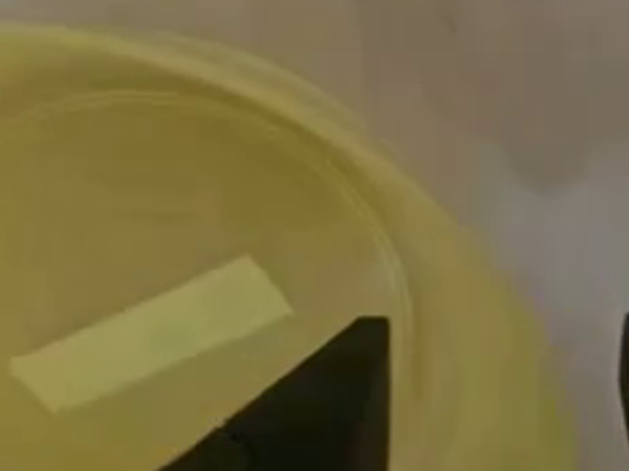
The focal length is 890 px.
the yellow bowl located at [63, 330] observed depth (millimetres): 137
the point at [289, 240] distance to camera (millimetres): 130
the point at [355, 328] range from camera (millimetres): 100
line length the point at [328, 14] to the point at [289, 341] (millimetres): 50
dist the point at [289, 240] to the yellow bowl located at [63, 330] (millimetres): 37
the point at [221, 374] camera depth (millimetres): 139
